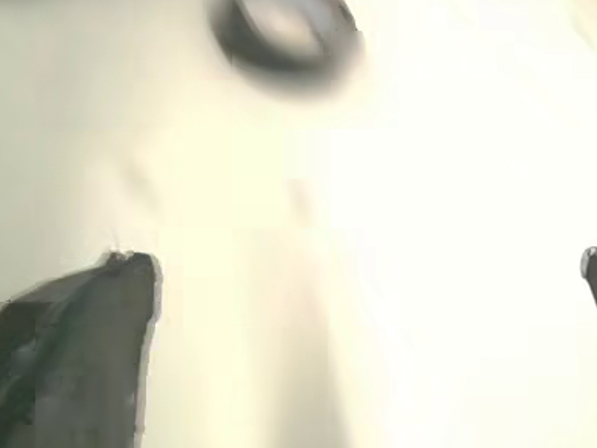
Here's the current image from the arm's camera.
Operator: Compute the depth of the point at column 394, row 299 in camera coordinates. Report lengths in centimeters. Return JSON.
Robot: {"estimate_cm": 17.6}
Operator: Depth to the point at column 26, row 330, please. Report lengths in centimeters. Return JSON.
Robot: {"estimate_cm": 6.7}
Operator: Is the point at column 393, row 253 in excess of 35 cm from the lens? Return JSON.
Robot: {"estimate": false}
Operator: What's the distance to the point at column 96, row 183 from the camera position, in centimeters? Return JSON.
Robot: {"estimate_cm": 16.8}
